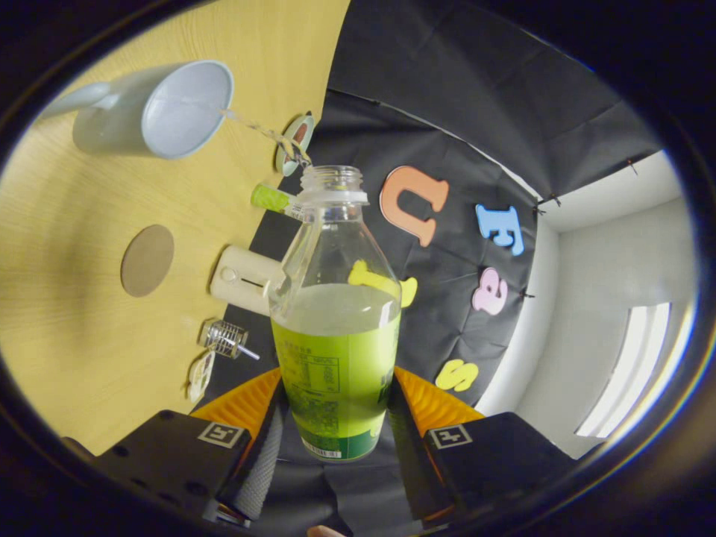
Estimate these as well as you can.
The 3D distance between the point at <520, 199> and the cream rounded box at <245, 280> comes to 145.8 cm.
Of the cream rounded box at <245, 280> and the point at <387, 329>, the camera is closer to the point at <387, 329>.
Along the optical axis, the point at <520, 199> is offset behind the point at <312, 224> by 101.7 cm.
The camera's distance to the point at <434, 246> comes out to 95.2 cm.
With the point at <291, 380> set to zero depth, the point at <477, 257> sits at 91.8 cm.
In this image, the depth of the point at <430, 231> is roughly 94.2 cm.
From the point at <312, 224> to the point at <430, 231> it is 91.3 cm.
